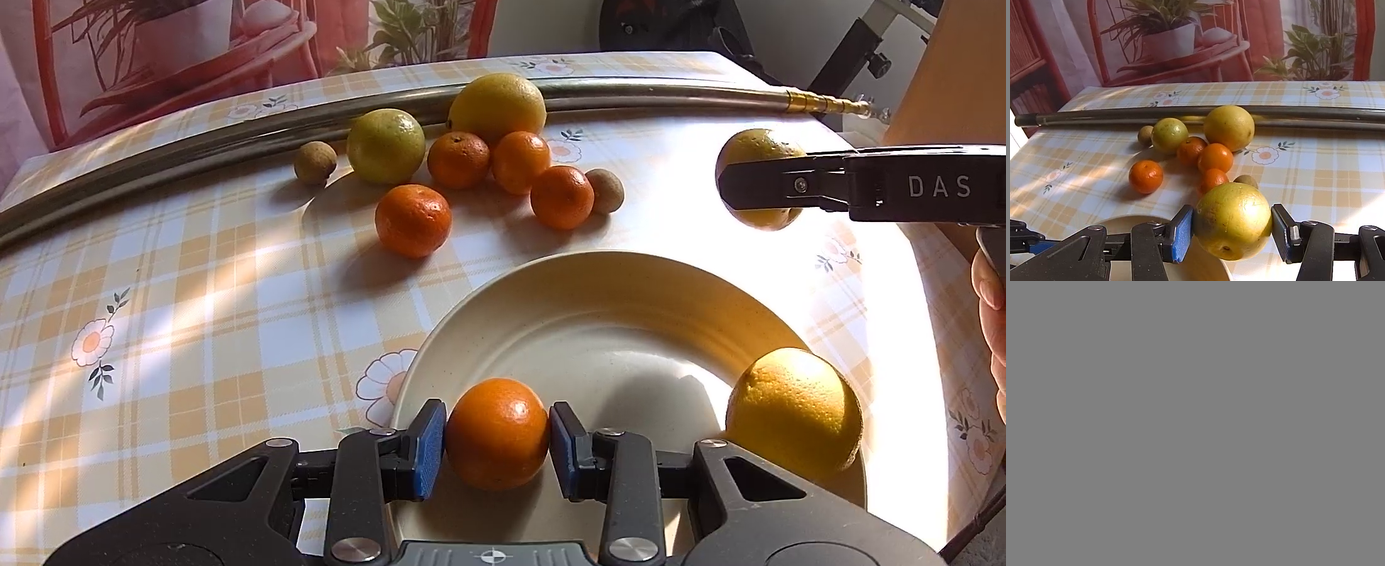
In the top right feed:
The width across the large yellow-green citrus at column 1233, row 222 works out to 3.7 centimeters.
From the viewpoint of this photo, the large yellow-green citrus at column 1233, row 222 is 11.9 centimeters away.
